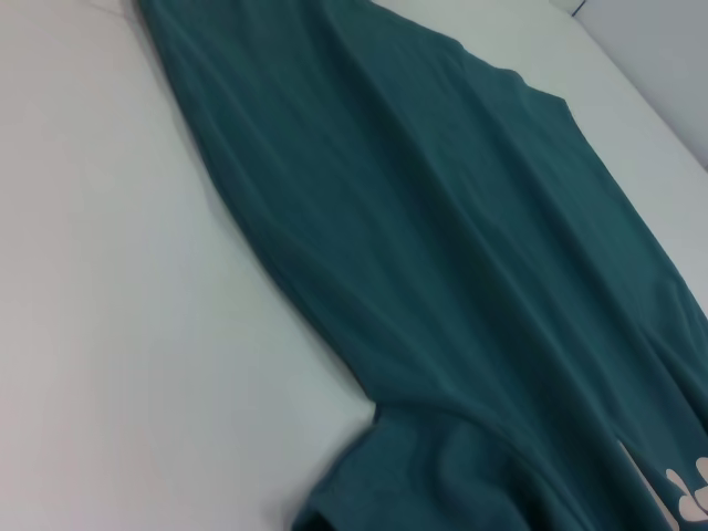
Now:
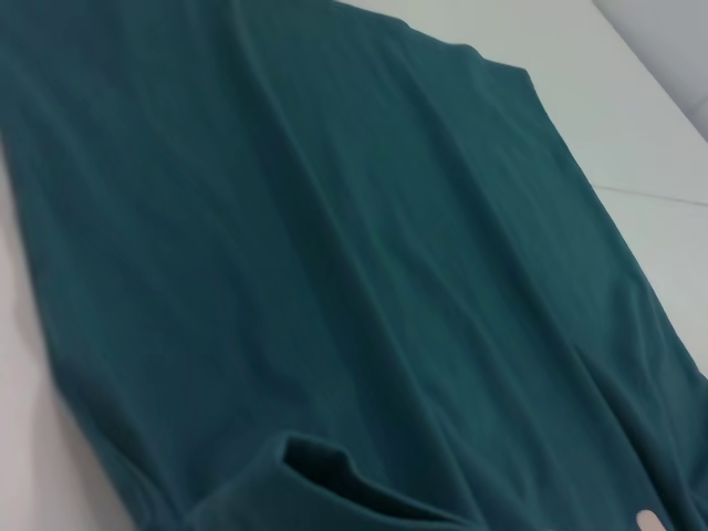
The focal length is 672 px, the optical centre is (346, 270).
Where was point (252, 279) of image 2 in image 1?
[353, 205]
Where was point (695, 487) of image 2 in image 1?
out of view
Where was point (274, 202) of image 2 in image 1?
[366, 153]
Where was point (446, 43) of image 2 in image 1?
[495, 67]
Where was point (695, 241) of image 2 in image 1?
out of view
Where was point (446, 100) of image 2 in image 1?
[499, 110]
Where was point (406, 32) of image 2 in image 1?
[462, 52]
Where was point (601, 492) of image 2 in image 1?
[664, 435]
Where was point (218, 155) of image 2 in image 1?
[317, 108]
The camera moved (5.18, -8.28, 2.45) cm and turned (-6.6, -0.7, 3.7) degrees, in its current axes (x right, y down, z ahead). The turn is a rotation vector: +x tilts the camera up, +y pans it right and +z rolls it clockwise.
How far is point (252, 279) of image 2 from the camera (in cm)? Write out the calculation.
In image 1: (353, 205)
Lens distortion: small
Without the rotation = (353, 205) rotated by (6.6, 0.7, -3.7) degrees = (355, 125)
Parallax in y = 125 − 279 = -154 px
Pixels from centre = 125 − 270 = -145 px
Depth = (focal length × move down − pixels from centre × move ahead) ÷ parallax = (672 × (-8.28) − (-145) × 2.45) ÷ (-154) = (-5564.16 − (-355.25)) ÷ (-154) = -5208.91 ÷ (-154) = 33.8 cm
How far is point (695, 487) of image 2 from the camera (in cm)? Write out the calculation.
In image 1: out of view, so can't triangulate
Depth by eye ≈ 40.7 cm
